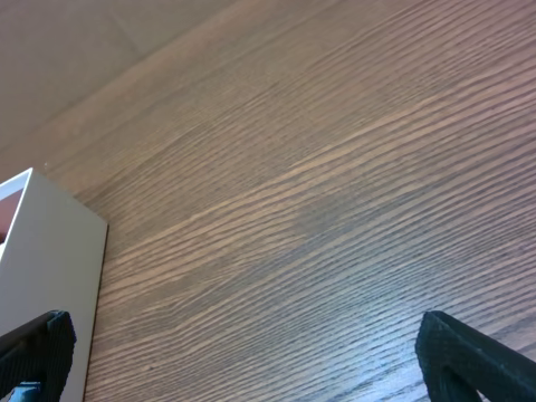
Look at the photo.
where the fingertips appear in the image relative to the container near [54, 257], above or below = below
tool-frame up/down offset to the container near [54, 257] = 8.8 cm down
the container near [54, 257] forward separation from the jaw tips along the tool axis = 16.6 cm
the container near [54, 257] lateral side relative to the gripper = left
